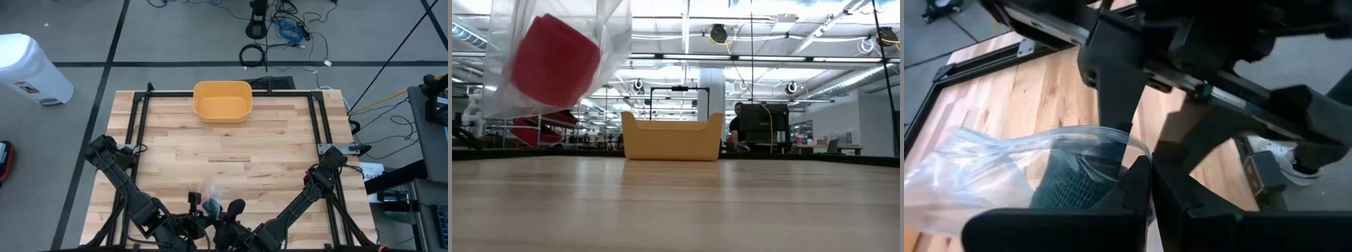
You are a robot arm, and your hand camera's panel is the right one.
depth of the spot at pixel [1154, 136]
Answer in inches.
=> 15.5 inches
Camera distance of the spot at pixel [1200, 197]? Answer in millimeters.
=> 65 millimeters
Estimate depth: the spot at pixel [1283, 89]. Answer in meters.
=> 0.116 meters
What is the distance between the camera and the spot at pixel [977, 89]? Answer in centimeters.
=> 63.0 centimeters
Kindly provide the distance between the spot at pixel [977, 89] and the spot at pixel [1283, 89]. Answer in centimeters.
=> 72.6 centimeters
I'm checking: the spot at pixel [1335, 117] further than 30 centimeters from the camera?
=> Nope
